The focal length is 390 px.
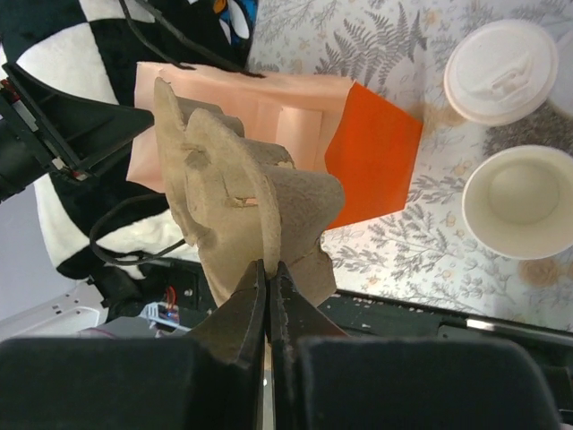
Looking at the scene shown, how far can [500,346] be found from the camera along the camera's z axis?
0.112 ft

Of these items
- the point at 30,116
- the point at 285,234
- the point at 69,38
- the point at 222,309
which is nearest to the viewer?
the point at 222,309

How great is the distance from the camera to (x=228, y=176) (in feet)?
0.615

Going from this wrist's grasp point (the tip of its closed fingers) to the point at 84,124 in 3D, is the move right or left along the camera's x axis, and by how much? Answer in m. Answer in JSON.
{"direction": "left", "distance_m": 0.163}

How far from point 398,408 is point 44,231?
0.707 metres

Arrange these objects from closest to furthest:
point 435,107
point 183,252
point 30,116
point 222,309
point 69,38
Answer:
point 222,309 → point 30,116 → point 435,107 → point 69,38 → point 183,252

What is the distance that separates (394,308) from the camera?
53.0cm

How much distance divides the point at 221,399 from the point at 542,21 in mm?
521

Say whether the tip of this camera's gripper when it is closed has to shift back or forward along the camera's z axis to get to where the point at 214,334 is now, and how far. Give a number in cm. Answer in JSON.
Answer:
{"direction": "back", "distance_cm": 7.2}

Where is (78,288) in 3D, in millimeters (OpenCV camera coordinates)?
(-336, 117, 607)

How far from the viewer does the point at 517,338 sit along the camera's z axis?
0.457 metres

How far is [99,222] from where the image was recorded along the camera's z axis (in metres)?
0.572

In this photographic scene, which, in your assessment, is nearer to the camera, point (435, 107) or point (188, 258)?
point (435, 107)

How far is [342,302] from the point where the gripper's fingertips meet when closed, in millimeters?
441

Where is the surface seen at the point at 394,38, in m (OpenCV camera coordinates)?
(0.136, -0.224, 0.496)

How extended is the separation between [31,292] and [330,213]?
90.1 cm

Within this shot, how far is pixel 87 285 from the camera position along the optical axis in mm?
617

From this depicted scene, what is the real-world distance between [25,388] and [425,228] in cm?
51.2

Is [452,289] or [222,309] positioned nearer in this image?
[222,309]

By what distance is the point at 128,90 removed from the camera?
55.9cm

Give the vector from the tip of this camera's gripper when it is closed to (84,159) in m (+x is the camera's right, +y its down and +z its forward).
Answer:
(-0.164, -0.067, 0.171)

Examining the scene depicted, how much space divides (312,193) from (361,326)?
445 mm

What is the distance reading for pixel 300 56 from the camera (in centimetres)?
56.1

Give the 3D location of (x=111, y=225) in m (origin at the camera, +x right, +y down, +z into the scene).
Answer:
(-0.266, 0.016, 0.576)

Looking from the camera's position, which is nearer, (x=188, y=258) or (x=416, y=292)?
(x=416, y=292)

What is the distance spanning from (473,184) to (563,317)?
0.234m

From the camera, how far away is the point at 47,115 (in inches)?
12.03
